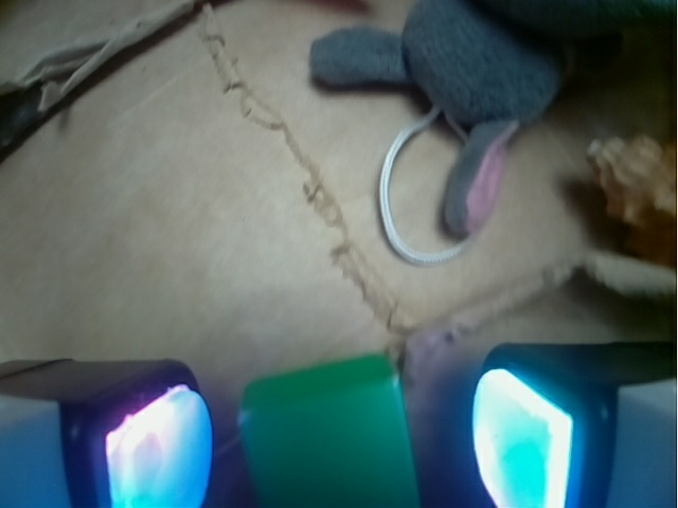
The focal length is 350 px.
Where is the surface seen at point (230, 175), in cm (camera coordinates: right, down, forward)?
(-2.4, -2.2, 9.0)

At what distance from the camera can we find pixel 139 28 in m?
0.088

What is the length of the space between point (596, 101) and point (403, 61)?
58mm

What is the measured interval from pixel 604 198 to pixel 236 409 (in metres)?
0.111

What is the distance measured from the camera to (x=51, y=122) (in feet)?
0.303

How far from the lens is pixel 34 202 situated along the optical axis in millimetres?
90

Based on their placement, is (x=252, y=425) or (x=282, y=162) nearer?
(x=252, y=425)

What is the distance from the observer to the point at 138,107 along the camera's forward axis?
0.092 m

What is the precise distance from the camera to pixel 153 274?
3.45 inches

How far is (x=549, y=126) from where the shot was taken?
0.091 meters

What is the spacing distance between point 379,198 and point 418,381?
46 millimetres

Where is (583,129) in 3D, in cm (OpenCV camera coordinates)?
(7.2, -3.6, 9.1)

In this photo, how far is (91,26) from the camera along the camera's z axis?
3.77 inches

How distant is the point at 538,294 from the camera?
0.077m

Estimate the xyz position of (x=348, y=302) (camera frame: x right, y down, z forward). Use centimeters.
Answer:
(0.6, 1.1, 8.7)

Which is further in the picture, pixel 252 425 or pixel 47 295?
pixel 47 295

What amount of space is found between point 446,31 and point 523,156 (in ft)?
0.127

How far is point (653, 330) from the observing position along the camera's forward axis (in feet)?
0.265

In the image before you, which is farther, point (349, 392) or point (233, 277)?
point (233, 277)

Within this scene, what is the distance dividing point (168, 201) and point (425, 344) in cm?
7.3

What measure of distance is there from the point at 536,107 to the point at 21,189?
134 millimetres
